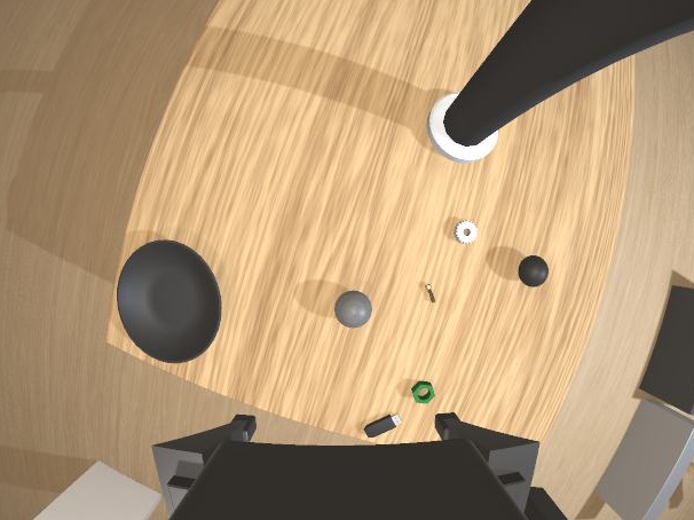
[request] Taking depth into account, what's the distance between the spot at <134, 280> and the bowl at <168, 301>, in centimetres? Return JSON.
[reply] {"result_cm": 5.6}
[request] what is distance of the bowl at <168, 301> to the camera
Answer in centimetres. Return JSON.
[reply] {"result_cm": 41.7}
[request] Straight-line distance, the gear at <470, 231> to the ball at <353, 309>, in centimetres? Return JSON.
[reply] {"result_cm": 16.9}
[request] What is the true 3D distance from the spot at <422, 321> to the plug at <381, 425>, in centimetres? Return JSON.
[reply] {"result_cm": 14.5}
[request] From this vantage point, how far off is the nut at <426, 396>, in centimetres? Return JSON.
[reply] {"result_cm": 41.8}
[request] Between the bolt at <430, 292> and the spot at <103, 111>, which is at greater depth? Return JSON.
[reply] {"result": "spot at <103, 111>"}
